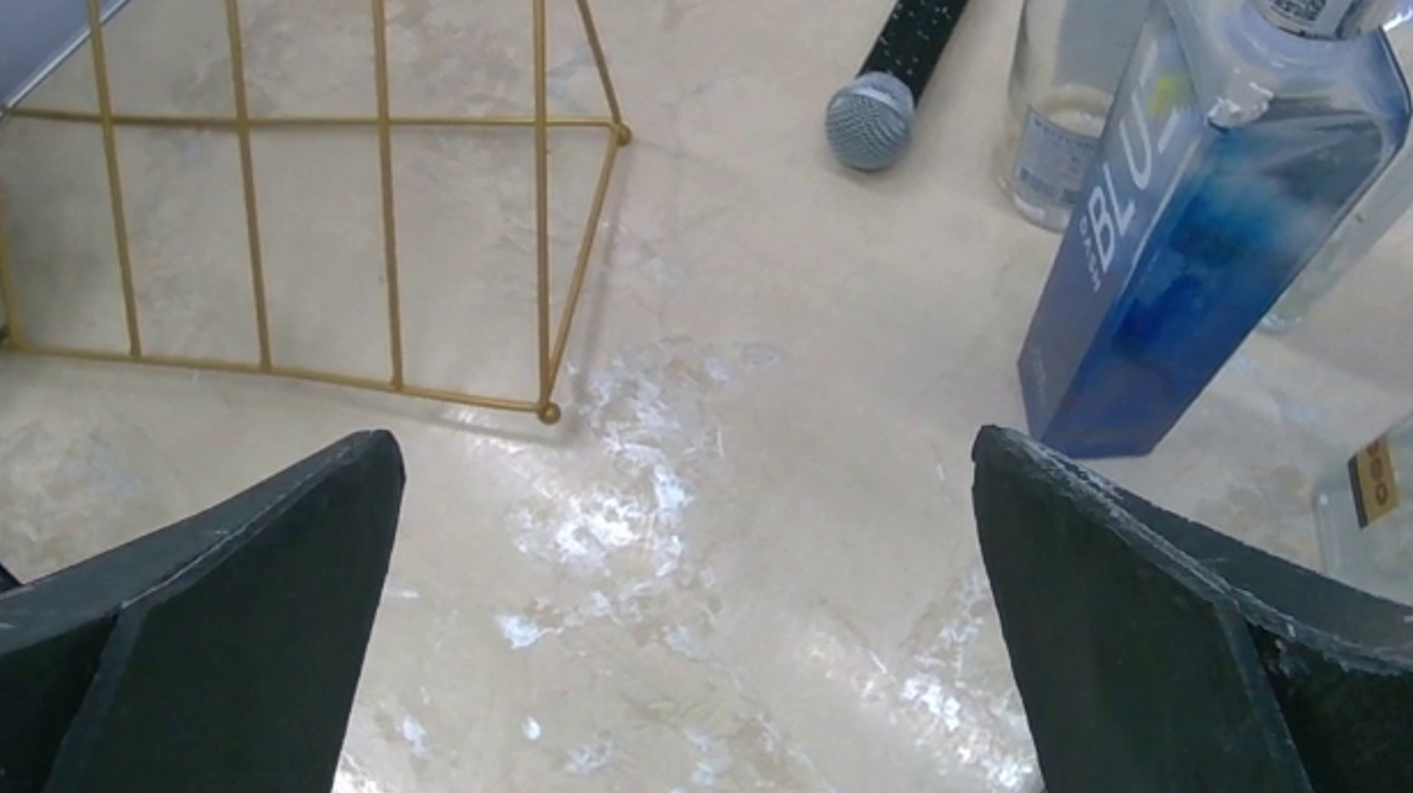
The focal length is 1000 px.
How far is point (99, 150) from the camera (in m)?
0.683
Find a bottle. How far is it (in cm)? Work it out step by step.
Location: (1255, 127)
Endpoints: (1107, 124), (1344, 213)
Apparent size = sqrt((1344 - 1107)^2 + (213 - 124)^2) = 253 px
Actual size ≈ 7.3 cm
Depth = focal length * actual size / apparent size = 1000 * 7.3 / 253 = 28.9 cm
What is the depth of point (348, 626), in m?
0.130
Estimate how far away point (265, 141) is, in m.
0.666
